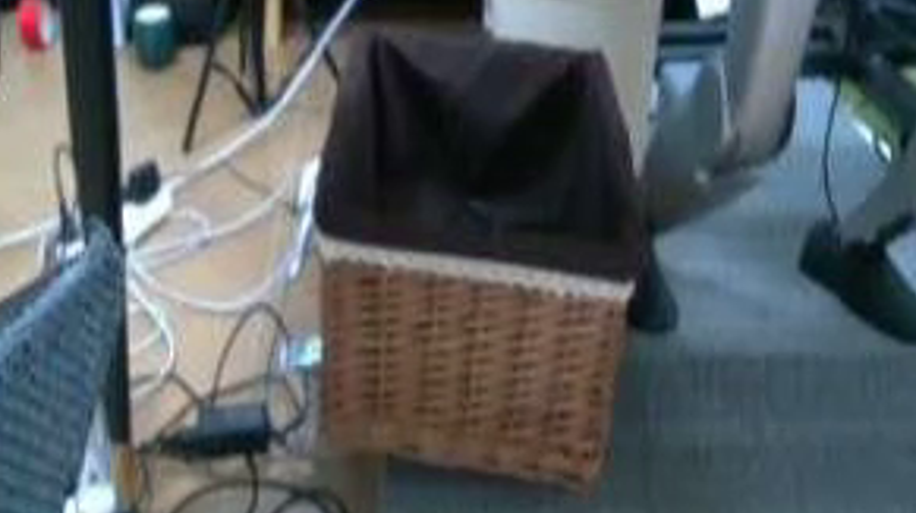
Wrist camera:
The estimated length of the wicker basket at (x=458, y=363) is 284 millimetres.
